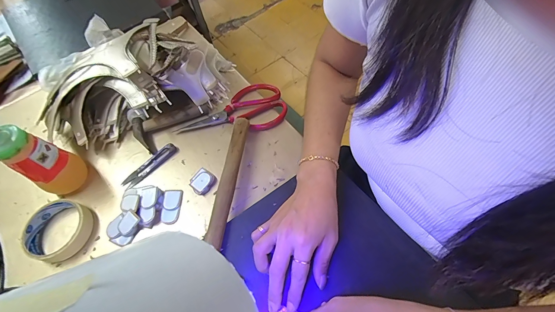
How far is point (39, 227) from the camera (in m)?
0.401
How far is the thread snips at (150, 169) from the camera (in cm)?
46.9
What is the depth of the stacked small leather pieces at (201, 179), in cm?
44.5
